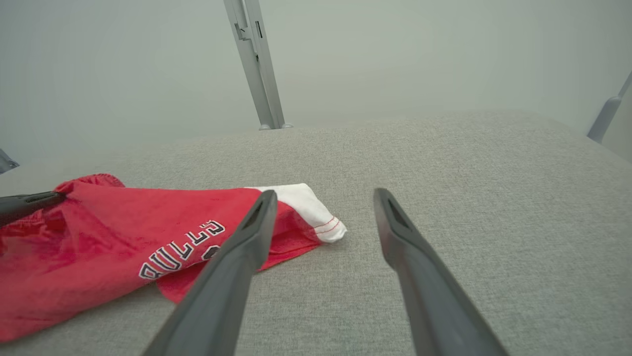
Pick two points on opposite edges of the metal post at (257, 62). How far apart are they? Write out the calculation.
True size ≈ 7.7 cm
Endpoints: (243, 67), (271, 59)
Apparent size = sqrt((271 - 243)^2 + (67 - 59)^2) = 29 px
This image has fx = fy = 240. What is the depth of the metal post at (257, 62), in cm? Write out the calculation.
Depth = focal length * true size / apparent size = 240 * 7.7 / 29 = 63.7 cm
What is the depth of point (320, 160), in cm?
30.7
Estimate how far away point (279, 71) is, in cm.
62.2
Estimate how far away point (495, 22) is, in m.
0.531
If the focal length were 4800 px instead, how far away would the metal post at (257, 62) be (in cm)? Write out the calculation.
Depth = focal length * true size / apparent size = 4800 * 7.7 / 29 = 1274.5 cm
